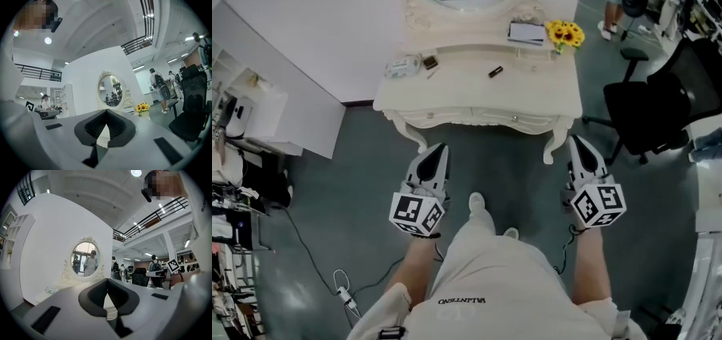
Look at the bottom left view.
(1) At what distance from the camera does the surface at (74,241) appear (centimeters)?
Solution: Roughly 69.2 cm.
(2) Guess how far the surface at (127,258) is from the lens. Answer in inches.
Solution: Roughly 192.2 in.
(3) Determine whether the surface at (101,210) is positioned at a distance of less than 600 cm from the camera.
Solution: Yes.
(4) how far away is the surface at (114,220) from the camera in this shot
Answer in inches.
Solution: Roughly 160.2 in.
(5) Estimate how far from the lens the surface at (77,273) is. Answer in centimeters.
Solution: Roughly 67.2 cm.
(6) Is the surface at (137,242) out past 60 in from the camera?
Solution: Yes.
